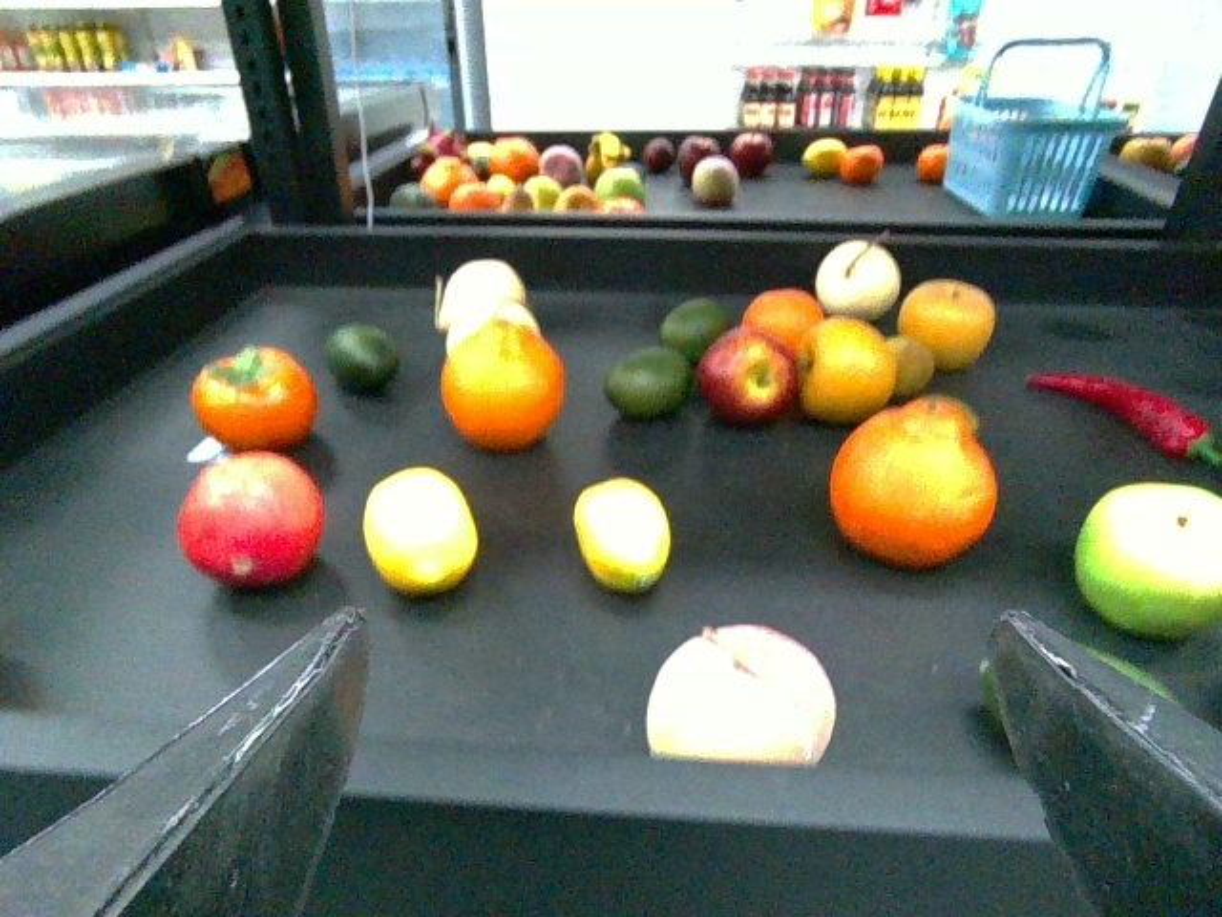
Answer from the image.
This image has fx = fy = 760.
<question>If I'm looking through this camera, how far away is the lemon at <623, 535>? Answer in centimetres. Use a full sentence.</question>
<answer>From where the picture was taken, the lemon at <623, 535> is about 45.6 cm away.</answer>
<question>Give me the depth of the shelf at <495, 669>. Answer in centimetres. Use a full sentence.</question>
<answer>The shelf at <495, 669> lies at roughly 41.4 cm from the camera.</answer>
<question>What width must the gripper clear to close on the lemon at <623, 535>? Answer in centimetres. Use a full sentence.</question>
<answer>The physical width of the lemon at <623, 535> comes out to 5.9 cm.</answer>
